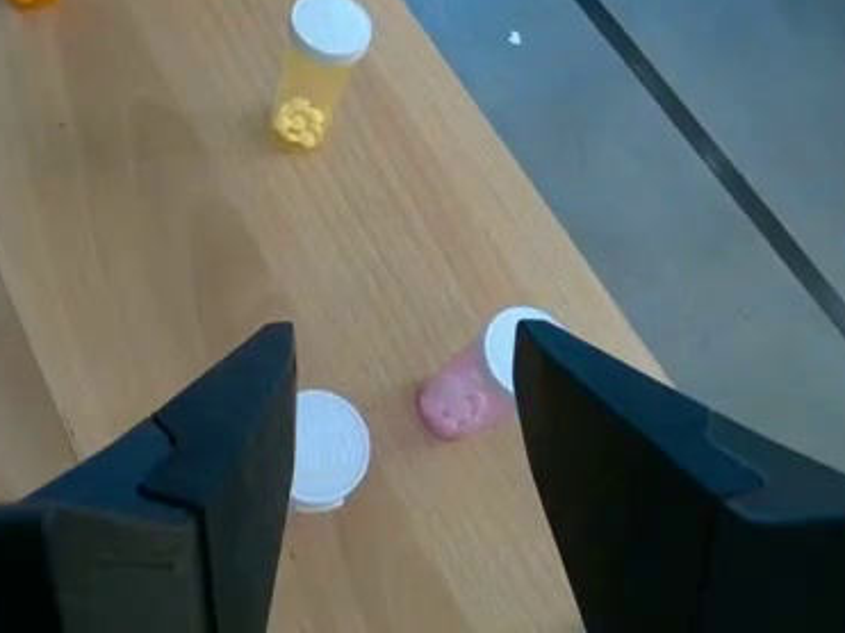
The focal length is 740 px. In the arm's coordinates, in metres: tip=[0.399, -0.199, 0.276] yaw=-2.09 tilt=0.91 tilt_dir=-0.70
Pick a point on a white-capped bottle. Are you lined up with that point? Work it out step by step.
White-capped bottle: pixel (326, 445)
Spot straight below the gripper: (323, 460)
Error right in the image ~ 0.000 m
Error up in the image ~ 0.004 m
Image right, in the arm's axes = (cos(yaw), sin(yaw)) = (cos(-2.09), sin(-2.09)) = (-0.496, -0.868)
Image up, in the arm's axes = (-sin(yaw), cos(yaw)) = (0.868, -0.496)
Move = error right * image right + error up * image up = 0.000 * (-0.496, -0.868) + 0.004 * (0.868, -0.496) = (0.003, -0.002) m
Target = tip + move = (0.399, -0.199) + (0.003, -0.002) = (0.402, -0.201) m
Distance to move = sqrt(0.003**2 + (-0.002)**2) = 0.004 m
Lined up (within 0.02 m)? 0.004 < 0.02, so yes
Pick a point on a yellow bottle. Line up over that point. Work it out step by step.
Yellow bottle: pixel (315, 69)
Spot straight below the gripper: (323, 460)
Error right in the image ~ -0.004 m
Error up in the image ~ 0.126 m
Image right, in the arm's axes = (cos(yaw), sin(yaw)) = (cos(-2.09), sin(-2.09)) = (-0.496, -0.868)
Image up, in the arm's axes = (-sin(yaw), cos(yaw)) = (0.868, -0.496)
Move = error right * image right + error up * image up = -0.004 * (-0.496, -0.868) + 0.126 * (0.868, -0.496) = (0.111, -0.059) m
Target = tip + move = (0.399, -0.199) + (0.111, -0.059) = (0.510, -0.258) m
Distance to move = sqrt(0.111**2 + (-0.059)**2) = 0.126 m
Already lined up (within 0.02 m)? 0.126 >= 0.02, so no
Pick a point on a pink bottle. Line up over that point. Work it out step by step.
Pink bottle: pixel (458, 404)
Spot straight below the gripper: (323, 460)
Error right in the image ~ 0.053 m
Error up in the image ~ 0.032 m
Image right, in the arm's axes = (cos(yaw), sin(yaw)) = (cos(-2.09), sin(-2.09)) = (-0.496, -0.868)
Image up, in the arm's axes = (-sin(yaw), cos(yaw)) = (0.868, -0.496)
Move = error right * image right + error up * image up = 0.053 * (-0.496, -0.868) + 0.032 * (0.868, -0.496) = (0.001, -0.062) m
Target = tip + move = (0.399, -0.199) + (0.001, -0.062) = (0.400, -0.261) m
Distance to move = sqrt(0.001**2 + (-0.062)**2) = 0.062 m
Already lined up (within 0.02 m)? 0.062 >= 0.02, so no
